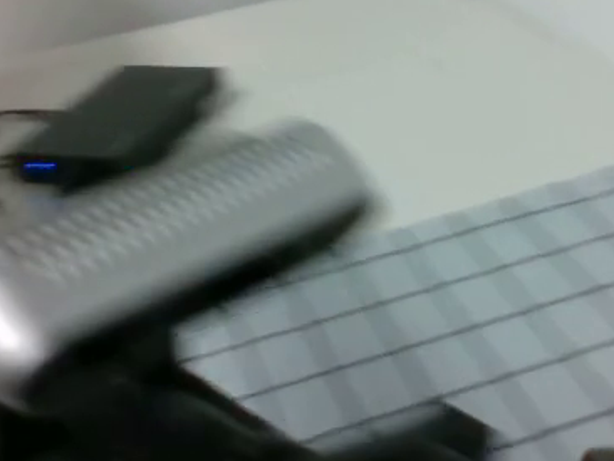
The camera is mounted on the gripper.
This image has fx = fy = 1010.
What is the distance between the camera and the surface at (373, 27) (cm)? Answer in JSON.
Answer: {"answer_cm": 96.4}
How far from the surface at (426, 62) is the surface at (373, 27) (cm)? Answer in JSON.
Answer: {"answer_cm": 10.6}
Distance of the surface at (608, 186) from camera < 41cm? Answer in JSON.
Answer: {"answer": false}
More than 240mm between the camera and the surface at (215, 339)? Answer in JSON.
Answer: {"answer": true}
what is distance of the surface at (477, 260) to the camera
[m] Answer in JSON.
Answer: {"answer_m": 0.610}
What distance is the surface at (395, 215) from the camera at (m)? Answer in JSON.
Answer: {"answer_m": 0.674}
